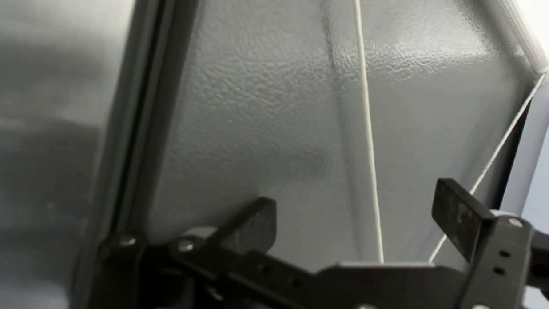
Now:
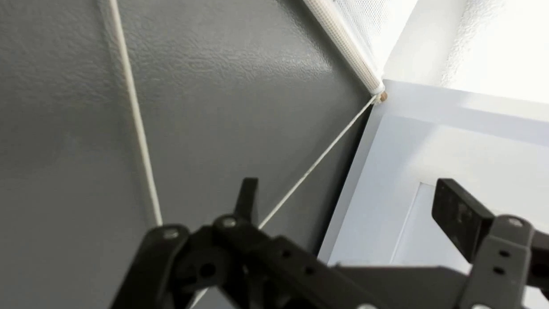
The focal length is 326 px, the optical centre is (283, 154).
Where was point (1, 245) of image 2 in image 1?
hidden
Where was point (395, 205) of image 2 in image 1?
out of view
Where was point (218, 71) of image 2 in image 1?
[416, 78]
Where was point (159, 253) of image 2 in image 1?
on the gripper
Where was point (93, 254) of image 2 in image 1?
hidden
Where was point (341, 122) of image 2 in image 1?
[508, 111]
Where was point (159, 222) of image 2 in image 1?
[372, 236]
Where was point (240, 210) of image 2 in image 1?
on the gripper
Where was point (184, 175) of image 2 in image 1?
[389, 188]
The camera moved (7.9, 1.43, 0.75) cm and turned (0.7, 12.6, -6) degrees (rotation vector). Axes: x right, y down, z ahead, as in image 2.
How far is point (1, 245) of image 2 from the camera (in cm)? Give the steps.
Match in image 1: hidden, so can't triangulate
Depth by eye: about 14.3 cm
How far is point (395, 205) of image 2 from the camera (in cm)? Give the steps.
Match in image 1: out of view, so can't triangulate
Depth by eye: about 31.2 cm
